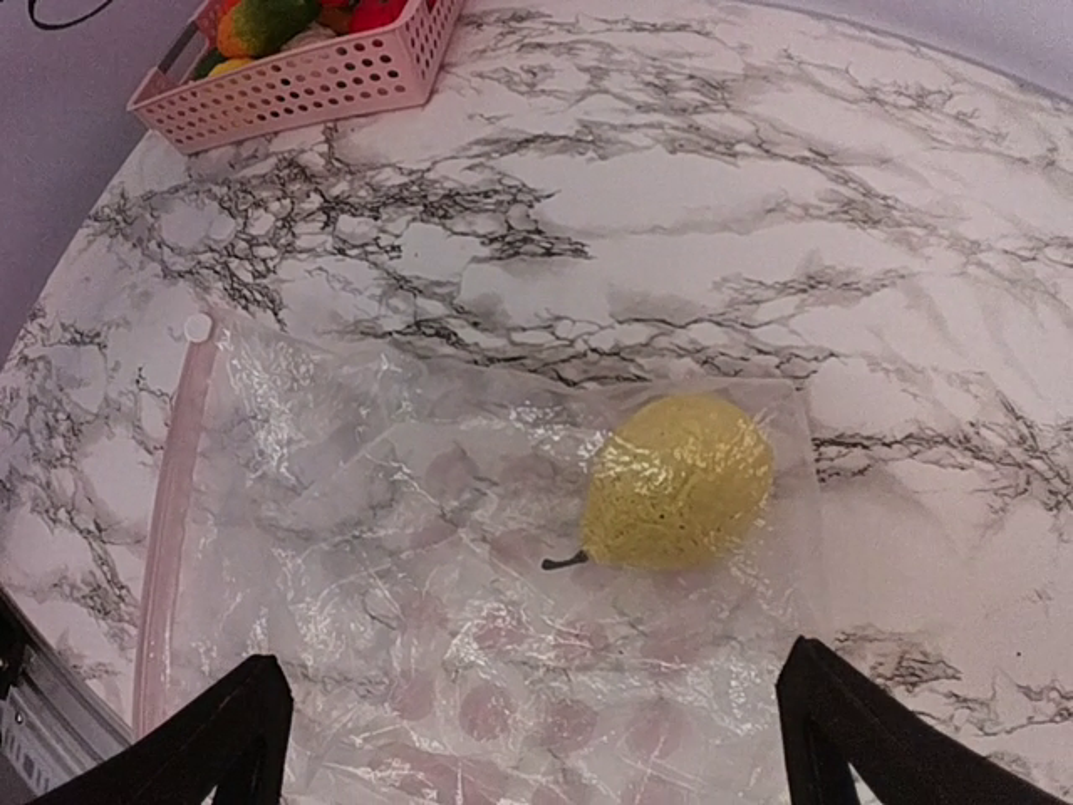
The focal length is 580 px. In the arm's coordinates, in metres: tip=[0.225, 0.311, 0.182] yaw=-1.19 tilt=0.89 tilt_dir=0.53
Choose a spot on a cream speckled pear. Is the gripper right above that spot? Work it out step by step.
Cream speckled pear: at (679, 485)
Where the gripper would land: (598, 653)
Error right in the picture ~ 0.036 m
Error up in the picture ~ 0.061 m
Picture right, in the arm's axes = (cos(yaw), sin(yaw)) = (cos(-1.19), sin(-1.19)) = (0.372, -0.928)
Picture up, in the arm's axes = (-sin(yaw), cos(yaw)) = (0.928, 0.372)
Move = error right * picture right + error up * picture up = 0.036 * (0.372, -0.928) + 0.061 * (0.928, 0.372) = (0.070, -0.011) m
New position = tip + move = (0.225, 0.311) + (0.070, -0.011) = (0.295, 0.300) m
Length of the move = sqrt(0.070**2 + (-0.011)**2) = 0.071 m
Lined up (within 0.02 m)? 0.071 >= 0.02, so no
